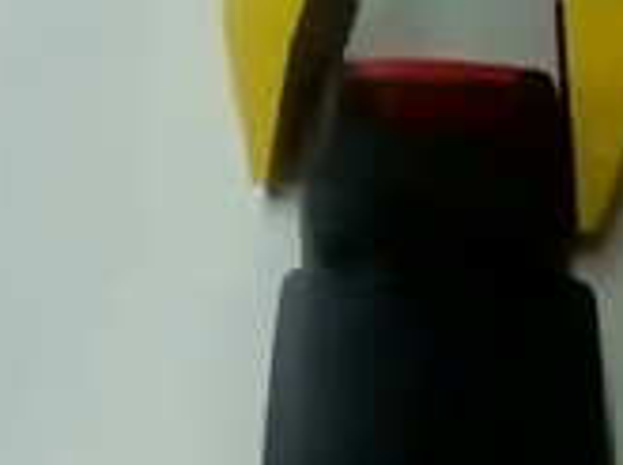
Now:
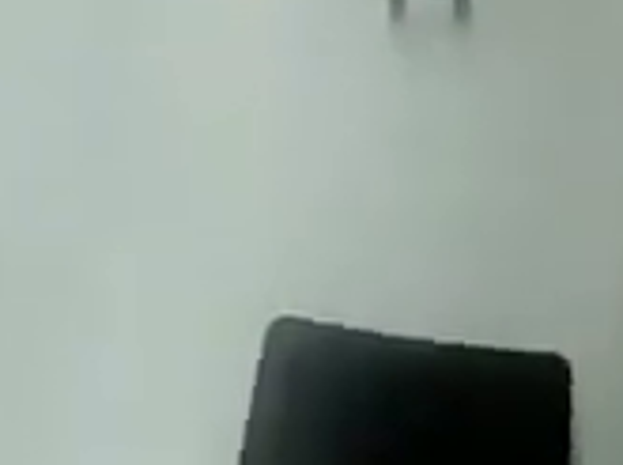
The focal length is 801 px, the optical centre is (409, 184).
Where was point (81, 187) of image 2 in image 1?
[107, 163]
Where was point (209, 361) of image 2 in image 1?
[242, 322]
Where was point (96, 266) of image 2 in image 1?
[125, 237]
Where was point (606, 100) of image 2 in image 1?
out of view
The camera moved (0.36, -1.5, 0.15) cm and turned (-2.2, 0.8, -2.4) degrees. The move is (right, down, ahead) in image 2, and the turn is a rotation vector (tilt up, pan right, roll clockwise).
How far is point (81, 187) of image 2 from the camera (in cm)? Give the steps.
Match in image 1: (107, 163)
Lens distortion: too large to triangulate
Depth by eye ≈ 17.1 cm
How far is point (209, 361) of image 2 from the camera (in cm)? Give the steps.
Match in image 1: (242, 322)
Lens distortion: too large to triangulate
Depth by eye ≈ 15.0 cm
